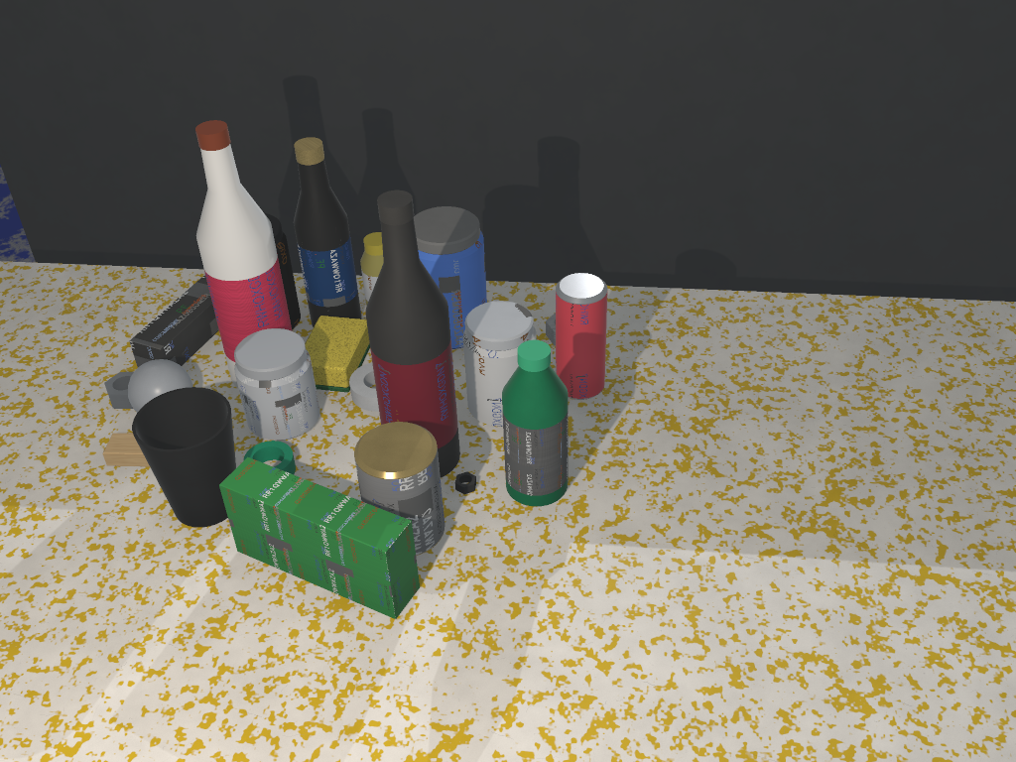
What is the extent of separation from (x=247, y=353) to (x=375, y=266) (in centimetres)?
22.4

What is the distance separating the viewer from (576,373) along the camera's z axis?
1172 mm

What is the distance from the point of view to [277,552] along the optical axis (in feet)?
3.31

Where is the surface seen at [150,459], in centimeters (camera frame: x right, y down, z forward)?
(-32.5, 7.2, 101.2)

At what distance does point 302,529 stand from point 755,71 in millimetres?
896

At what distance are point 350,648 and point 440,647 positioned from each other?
77 millimetres

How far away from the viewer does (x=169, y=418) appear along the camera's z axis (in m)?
1.06

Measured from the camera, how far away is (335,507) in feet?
3.16

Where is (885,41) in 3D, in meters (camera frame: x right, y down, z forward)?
(0.484, -0.436, 1.428)

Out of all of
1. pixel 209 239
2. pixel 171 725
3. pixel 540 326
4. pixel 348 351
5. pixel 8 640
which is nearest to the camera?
pixel 171 725

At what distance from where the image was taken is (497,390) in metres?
1.13

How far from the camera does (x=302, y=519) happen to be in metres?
0.96

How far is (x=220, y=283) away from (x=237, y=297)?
0.072ft

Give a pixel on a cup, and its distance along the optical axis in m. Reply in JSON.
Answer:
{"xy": [190, 465], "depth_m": 1.008}

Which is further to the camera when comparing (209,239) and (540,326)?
(540,326)

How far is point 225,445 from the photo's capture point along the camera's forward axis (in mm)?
1026

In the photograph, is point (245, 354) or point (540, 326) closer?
point (245, 354)

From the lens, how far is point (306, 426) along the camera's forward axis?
3.811 feet
